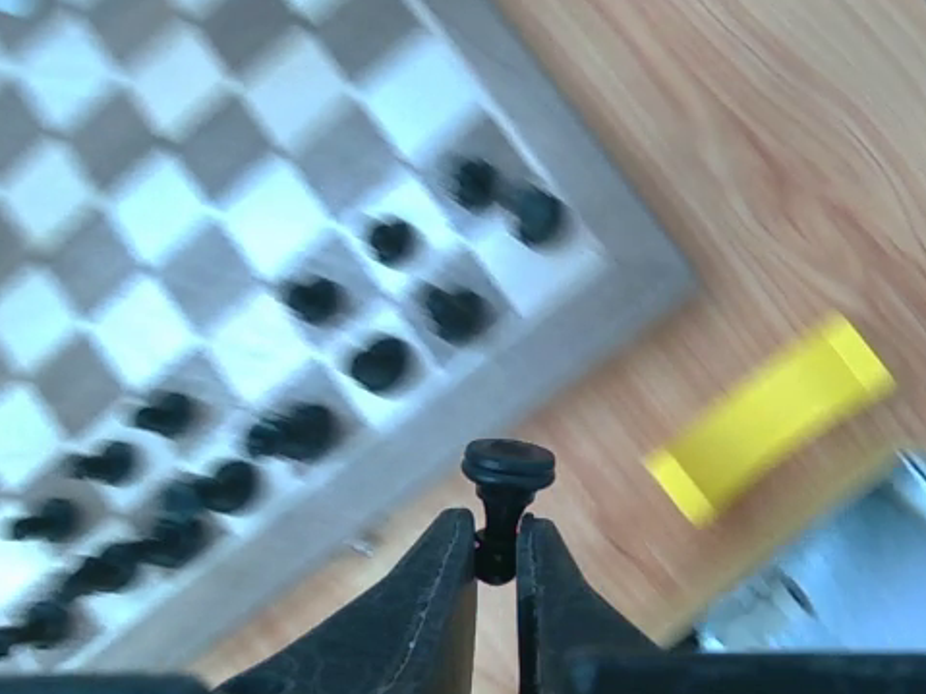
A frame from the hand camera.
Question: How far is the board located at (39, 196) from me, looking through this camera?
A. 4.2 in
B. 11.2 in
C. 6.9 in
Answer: B.

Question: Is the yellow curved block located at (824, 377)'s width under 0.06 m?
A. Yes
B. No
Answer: A.

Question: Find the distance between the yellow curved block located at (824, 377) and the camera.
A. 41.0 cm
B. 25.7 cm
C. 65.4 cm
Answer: B.

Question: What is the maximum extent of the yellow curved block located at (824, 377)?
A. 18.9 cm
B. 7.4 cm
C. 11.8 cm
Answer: B.

